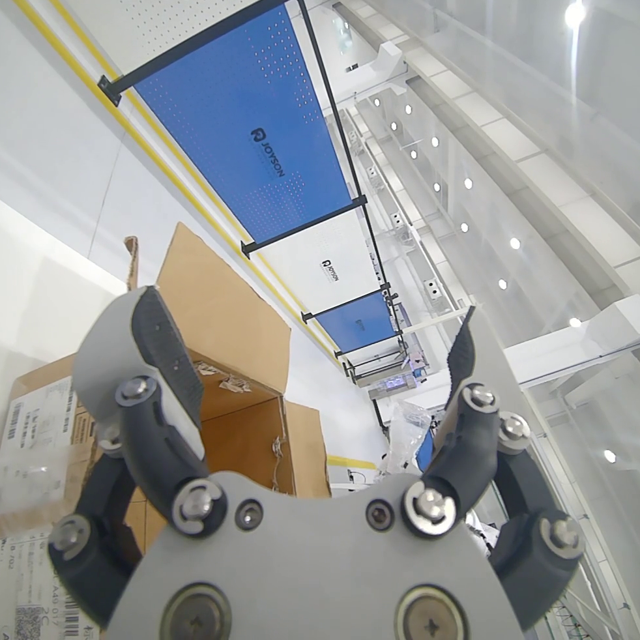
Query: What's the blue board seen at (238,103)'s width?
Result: approximately 36 inches
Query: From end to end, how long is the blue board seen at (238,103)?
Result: approximately 53 inches
